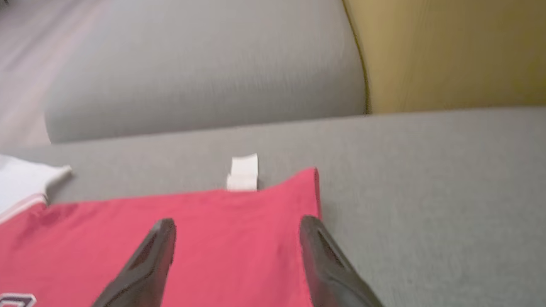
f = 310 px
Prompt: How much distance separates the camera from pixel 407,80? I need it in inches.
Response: 16.9

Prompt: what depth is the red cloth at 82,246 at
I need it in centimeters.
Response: 23.5

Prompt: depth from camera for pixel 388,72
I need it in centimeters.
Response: 45.6

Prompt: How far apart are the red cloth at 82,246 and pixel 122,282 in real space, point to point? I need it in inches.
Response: 8.1

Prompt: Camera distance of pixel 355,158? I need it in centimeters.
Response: 29.2

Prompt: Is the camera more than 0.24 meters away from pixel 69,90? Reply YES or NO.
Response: YES.

